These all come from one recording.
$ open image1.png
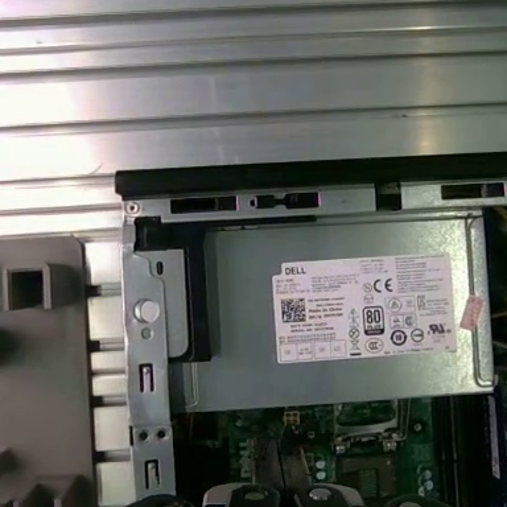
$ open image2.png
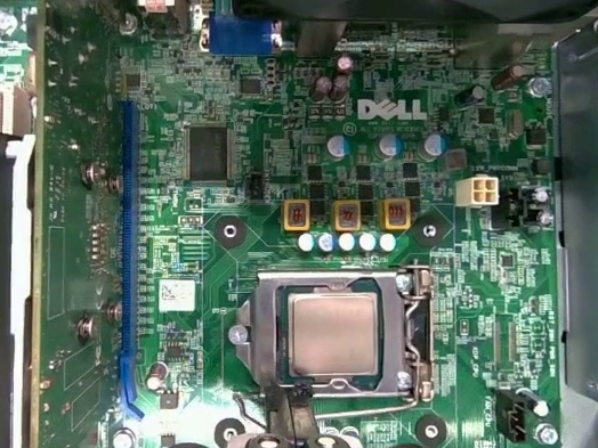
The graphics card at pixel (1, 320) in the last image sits 96 mm from the camera.
